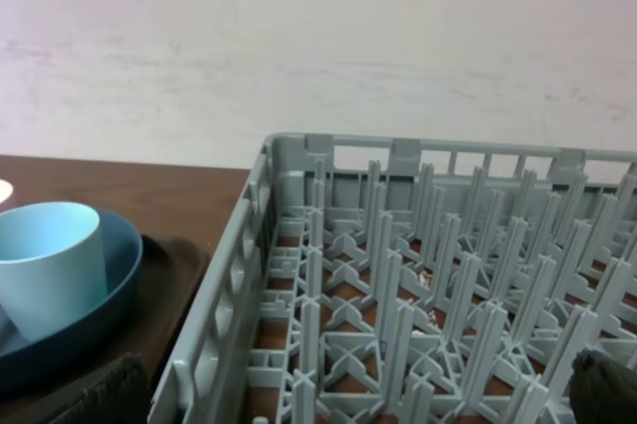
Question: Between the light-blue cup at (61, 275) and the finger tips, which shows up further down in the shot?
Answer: the finger tips

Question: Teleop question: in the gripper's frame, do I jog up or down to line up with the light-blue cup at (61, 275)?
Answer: down

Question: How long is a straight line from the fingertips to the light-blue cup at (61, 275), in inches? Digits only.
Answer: 10.1

